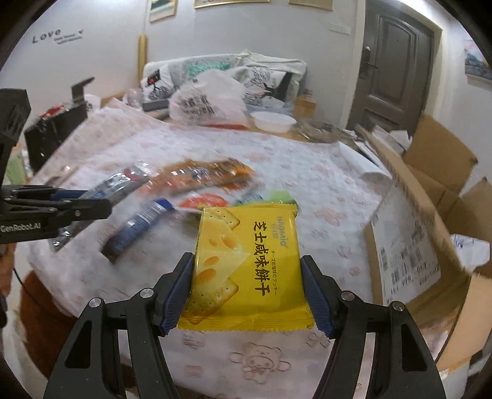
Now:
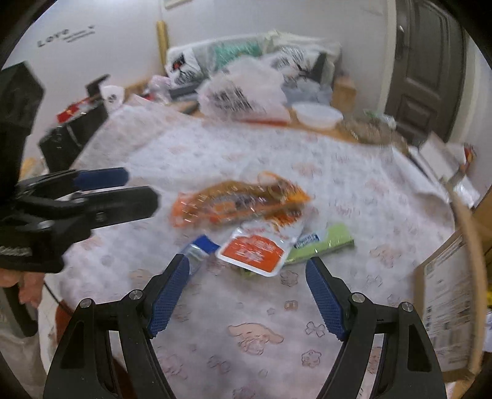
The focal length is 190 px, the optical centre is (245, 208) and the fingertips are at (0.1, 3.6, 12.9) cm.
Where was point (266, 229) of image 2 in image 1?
[217, 191]
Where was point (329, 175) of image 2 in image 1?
[277, 162]
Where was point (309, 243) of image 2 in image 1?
[253, 200]
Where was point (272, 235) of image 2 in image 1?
[221, 194]
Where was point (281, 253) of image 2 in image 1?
[228, 204]
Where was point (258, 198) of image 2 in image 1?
[211, 170]
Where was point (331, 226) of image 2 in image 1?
[276, 193]
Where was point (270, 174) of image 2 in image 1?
[223, 157]
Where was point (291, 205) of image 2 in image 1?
[239, 179]
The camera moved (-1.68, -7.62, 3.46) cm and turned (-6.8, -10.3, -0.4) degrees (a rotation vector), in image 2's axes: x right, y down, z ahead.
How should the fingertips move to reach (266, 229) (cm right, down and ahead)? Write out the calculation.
In image 1: (217, 191)
Lens distortion: small
Corrected for the turn = (217, 191) rotated by (6.8, 10.3, 0.4) degrees = (251, 168)
Shift in y = 168 - 229 = -61 px
Pixels from centre = 168 - 208 = -40 px
Depth = (focal length · move down - pixels from centre · move ahead) / shift = (190 · (-7.62) - (-40) · 3.46) / (-61) = (-1447.8 - (-138.4)) / (-61) = -1309.4 / (-61) = 21.5 cm
Right of the camera = (x - centre x) · depth / focal length = (266 - 245) · 21.5 / 190 = 2.4 cm
Down from the camera = (y - centre y) · depth / focal length = (229 - 208) · 21.5 / 190 = 2.4 cm
From the fingertips = (right, down, depth) - fingertips = (2.4, 2.4, 21.5) - (0.1, 3.6, 12.9) = (2.3, -1.2, 8.6) cm
Is that point where the fingertips would close? no
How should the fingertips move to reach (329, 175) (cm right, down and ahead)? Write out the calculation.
In image 1: (277, 162)
Lens distortion: small
Corrected for the turn = (277, 162) rotated by (6.8, 10.3, 0.4) degrees = (316, 135)
Shift in y = 135 - 175 = -40 px
Pixels from centre = 135 - 208 = -73 px
Depth = (focal length · move down - pixels from centre · move ahead) / shift = (190 · (-7.62) - (-73) · 3.46) / (-40) = (-1447.8 - (-252.58)) / (-40) = -1195.22 / (-40) = 29.9 cm
Right of the camera ≈ 14.6 cm
Down from the camera ≈ -5.8 cm
From the fingertips = (right, down, depth) - fingertips = (14.6, -5.8, 29.9) - (0.1, 3.6, 12.9) = (14.5, -9.4, 17.0) cm
Is that point where the fingertips would close? no
